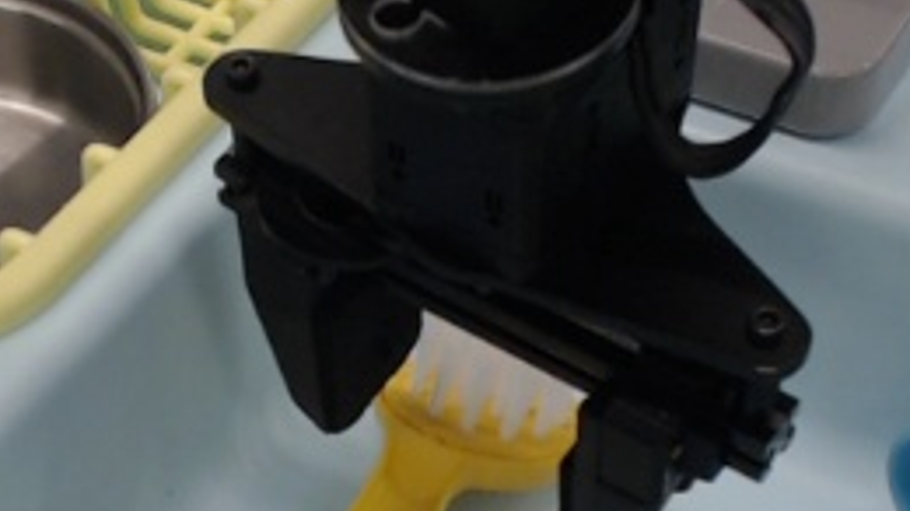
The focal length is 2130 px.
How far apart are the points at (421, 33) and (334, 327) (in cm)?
8.8
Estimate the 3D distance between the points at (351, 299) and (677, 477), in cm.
6.5
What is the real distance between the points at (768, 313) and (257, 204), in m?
0.083
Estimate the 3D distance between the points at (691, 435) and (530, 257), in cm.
3.9
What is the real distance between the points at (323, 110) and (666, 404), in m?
0.069
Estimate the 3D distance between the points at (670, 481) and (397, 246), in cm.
5.5
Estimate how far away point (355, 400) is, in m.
0.367
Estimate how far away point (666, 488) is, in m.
0.313
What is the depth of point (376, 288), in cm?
35.3
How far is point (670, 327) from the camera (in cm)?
29.3
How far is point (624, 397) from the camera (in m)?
0.304
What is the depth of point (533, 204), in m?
0.287
